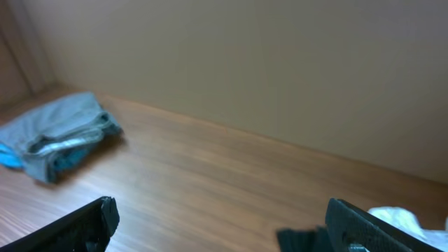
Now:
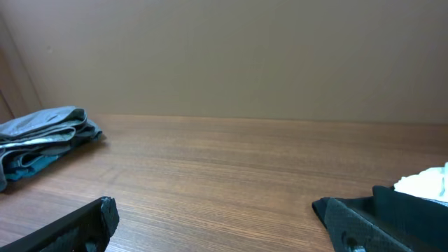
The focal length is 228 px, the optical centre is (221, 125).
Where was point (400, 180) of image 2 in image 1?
hidden
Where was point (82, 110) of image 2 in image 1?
[107, 114]
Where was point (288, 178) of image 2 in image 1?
[266, 205]
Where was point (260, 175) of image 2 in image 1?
[247, 198]
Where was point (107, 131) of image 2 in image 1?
[123, 123]
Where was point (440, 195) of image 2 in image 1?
hidden
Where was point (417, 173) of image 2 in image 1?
hidden
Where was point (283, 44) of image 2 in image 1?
[285, 88]
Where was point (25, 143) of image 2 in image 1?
[65, 143]
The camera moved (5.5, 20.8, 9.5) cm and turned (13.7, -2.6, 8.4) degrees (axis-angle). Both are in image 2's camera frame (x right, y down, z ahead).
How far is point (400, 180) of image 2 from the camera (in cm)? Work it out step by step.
In image 1: hidden, so can't triangulate
Depth ≈ 36.0 cm
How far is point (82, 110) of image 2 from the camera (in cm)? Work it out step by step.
In image 1: (107, 114)
Lens distortion: small
Without the rotation = (107, 114) rotated by (-13.7, 2.6, -8.4) degrees = (121, 185)
Parallax in y = 185 − 110 = 75 px
Pixels from centre = 185 − 125 = 60 px
Depth = (focal length × move down − pixels from centre × move ahead) / parallax = (228 × 20.8 − 60 × 9.5) / 75 = (4742.4 − 570) / 75 = 4172.4 / 75 = 55.6 cm
